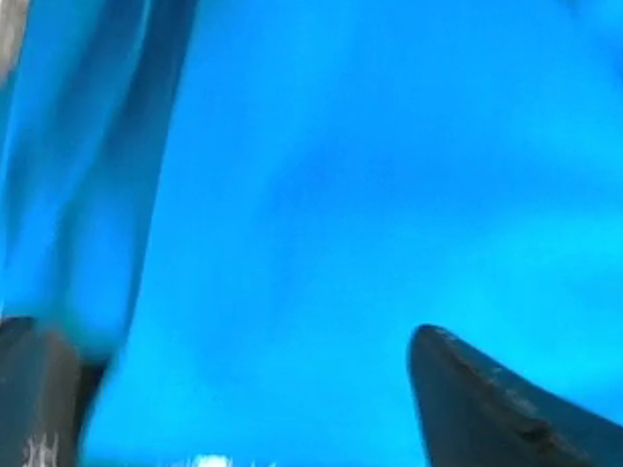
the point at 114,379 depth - 26.9cm
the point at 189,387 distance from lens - 27.6cm
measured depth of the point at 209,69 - 23.0cm
